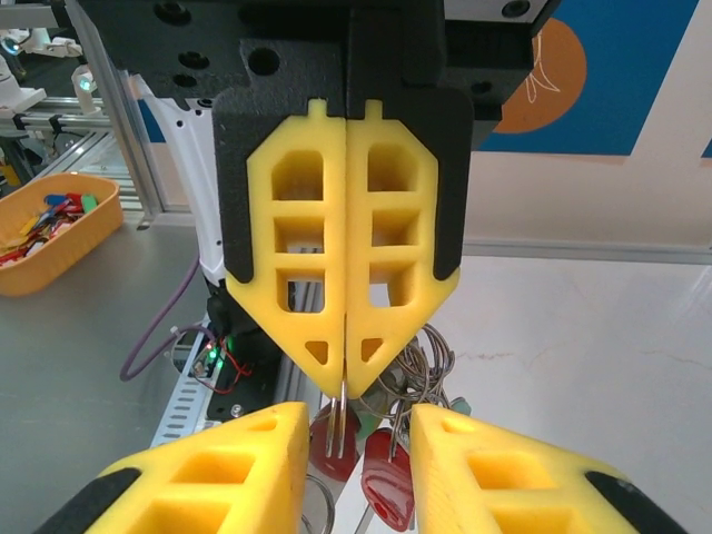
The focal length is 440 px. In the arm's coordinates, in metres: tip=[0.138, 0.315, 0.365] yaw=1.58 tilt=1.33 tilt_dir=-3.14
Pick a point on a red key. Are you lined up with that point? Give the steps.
Red key: at (337, 467)
Where the gripper would land if lowered straight down: (357, 466)
Gap right in the image: about -0.005 m
Gap up in the image: about 0.001 m
Image right, in the arm's axes = (cos(yaw), sin(yaw)) = (cos(1.58), sin(1.58)) = (-0.009, 1.000)
Image up, in the arm's axes = (-sin(yaw), cos(yaw)) = (-1.000, -0.009)
Move = gap right * image right + gap up * image up = -0.005 * (-0.009, 1.000) + 0.001 * (-1.000, -0.009) = (-0.001, -0.005) m
Target = tip + move = (0.138, 0.315) + (-0.001, -0.005) = (0.137, 0.310) m
Distance to move = sqrt((-0.001)^2 + (-0.005)^2) = 0.005 m
Lined up (within 0.02 m)? 0.005 < 0.02, so yes
